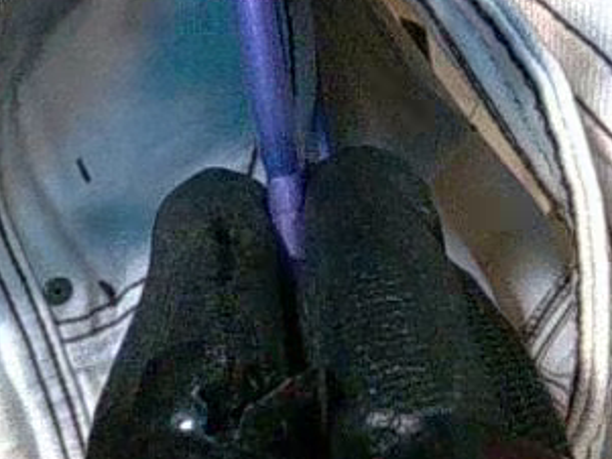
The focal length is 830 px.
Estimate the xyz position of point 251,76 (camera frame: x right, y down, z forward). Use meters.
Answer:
(-0.006, -0.017, 0.091)

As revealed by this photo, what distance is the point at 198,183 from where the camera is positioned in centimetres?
9.2

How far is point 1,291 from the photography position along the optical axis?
5.54 inches

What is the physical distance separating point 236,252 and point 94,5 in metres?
0.074

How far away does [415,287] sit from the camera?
69 mm

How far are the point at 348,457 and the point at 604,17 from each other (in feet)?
0.202

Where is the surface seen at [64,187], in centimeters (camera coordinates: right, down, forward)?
(-4.3, -0.7, 14.3)

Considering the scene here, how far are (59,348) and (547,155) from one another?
0.304ft

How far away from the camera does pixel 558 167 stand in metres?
0.093

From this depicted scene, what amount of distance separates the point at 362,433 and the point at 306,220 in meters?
0.027

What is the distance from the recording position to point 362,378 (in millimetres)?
63

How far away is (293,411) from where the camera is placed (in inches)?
2.56

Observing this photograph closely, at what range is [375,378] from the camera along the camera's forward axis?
0.063 meters

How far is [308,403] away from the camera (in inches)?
2.58

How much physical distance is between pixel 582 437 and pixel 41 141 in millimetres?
96

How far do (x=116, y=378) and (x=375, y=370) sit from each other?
0.069 feet

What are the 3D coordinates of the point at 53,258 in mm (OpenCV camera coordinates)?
(-45, 5, 145)

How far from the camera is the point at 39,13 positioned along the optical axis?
0.422 feet
